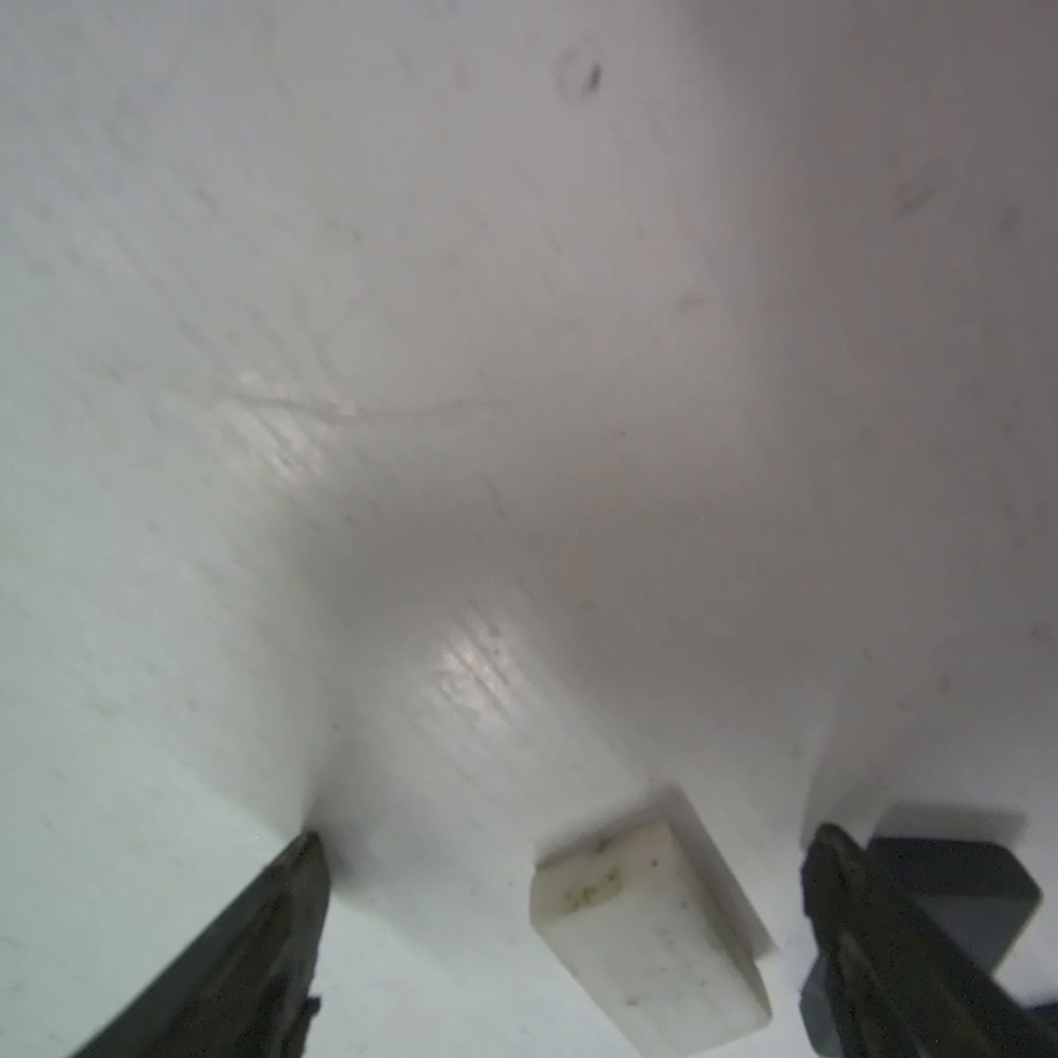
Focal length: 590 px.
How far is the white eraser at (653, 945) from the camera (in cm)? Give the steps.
Physical size: about 2.5 cm
Opposite edges: (584, 988), (716, 906)
Apparent size = sqrt((716 - 584)^2 + (988 - 906)^2) = 155 px
Distance = focal length * physical size / apparent size = 590 * 2.5 / 155 = 9.5 cm
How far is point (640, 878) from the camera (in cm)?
8.9
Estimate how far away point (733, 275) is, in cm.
6.1
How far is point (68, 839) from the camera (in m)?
0.09
